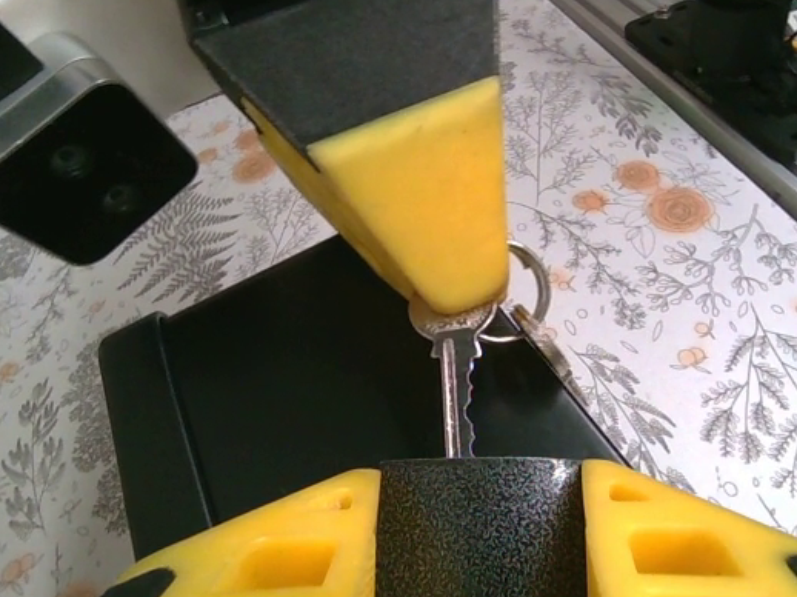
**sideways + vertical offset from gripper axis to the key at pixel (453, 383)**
left 4 mm, up 10 mm

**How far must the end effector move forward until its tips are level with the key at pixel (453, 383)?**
16 mm

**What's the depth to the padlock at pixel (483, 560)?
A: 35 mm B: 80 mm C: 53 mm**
B

